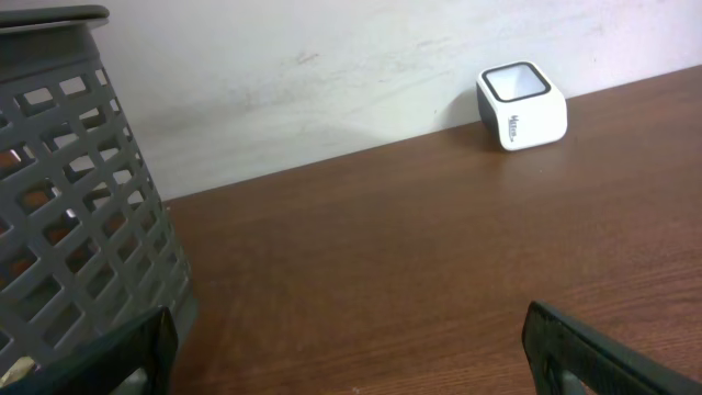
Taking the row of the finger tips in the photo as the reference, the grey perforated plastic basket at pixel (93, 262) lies above it.
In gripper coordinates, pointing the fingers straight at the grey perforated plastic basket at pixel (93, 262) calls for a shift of 17.5 centimeters to the left and 7.2 centimeters down.
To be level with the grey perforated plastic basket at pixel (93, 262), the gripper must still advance 12.4 centimeters.
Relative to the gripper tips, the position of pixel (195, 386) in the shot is lower.
